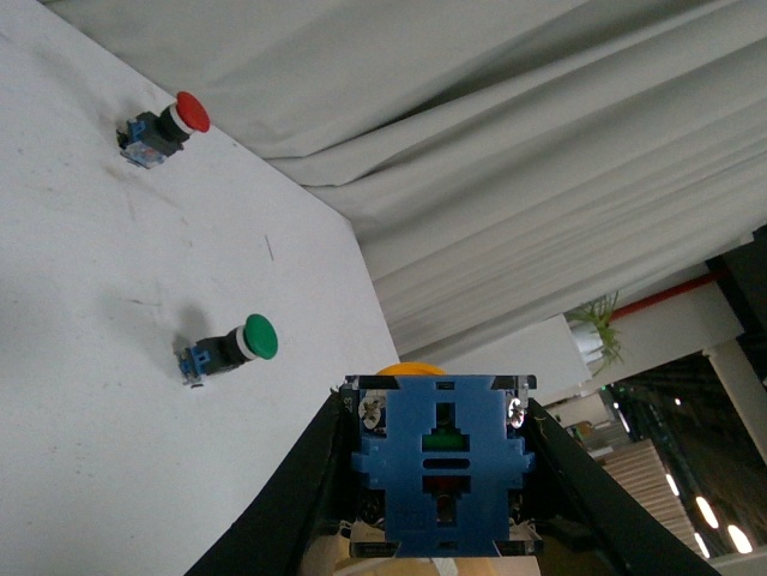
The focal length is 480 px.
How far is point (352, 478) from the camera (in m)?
0.086
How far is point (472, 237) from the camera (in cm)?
102.5
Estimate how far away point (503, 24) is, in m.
0.575
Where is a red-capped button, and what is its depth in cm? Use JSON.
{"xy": [193, 113], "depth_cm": 41.8}
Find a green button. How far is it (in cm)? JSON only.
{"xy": [259, 330], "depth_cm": 37.6}
